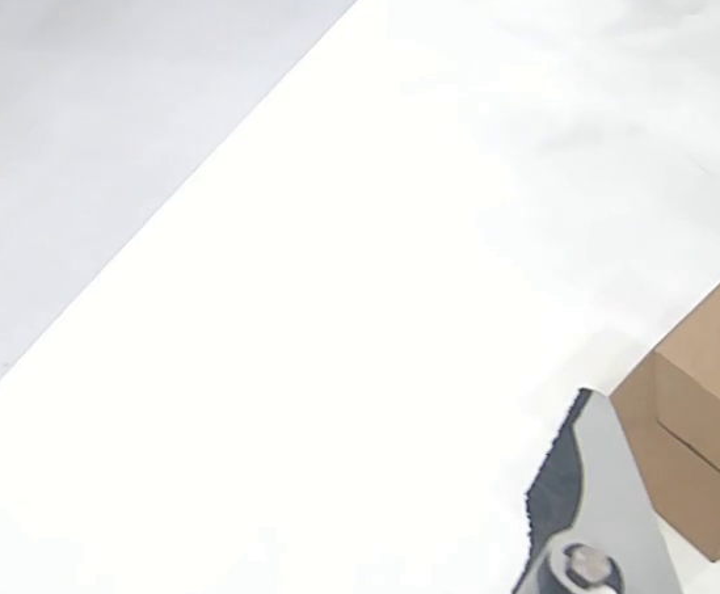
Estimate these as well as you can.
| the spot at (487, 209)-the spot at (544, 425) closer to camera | spot at (544, 425) |
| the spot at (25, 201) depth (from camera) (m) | 1.249 |
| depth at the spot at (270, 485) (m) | 0.291 |
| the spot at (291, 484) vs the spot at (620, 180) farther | spot at (620, 180) |
